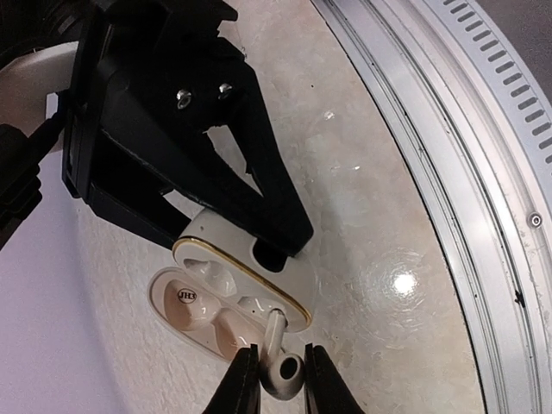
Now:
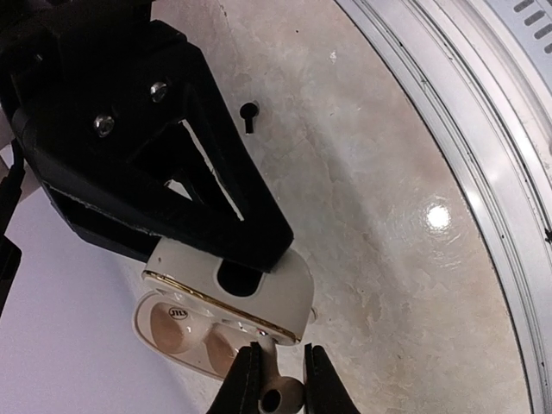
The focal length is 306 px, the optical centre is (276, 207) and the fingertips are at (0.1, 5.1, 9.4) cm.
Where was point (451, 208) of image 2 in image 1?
[431, 267]
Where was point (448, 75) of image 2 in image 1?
[444, 147]
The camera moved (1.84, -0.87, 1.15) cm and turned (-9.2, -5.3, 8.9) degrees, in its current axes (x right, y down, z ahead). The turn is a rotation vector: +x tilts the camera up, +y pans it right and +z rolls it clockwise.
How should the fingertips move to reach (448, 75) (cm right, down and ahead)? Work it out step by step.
In image 1: (444, 147)
Lens distortion: too large to triangulate
Depth by eye ≈ 16.9 cm
Right of the camera ≈ 11.5 cm
Down from the camera ≈ -8.9 cm
Offset = (right, down, depth) − fingertips = (11.5, -8.9, 16.9) − (0.1, 5.1, 9.4) = (11.4, -14.0, 7.5) cm
Between the fingers? no
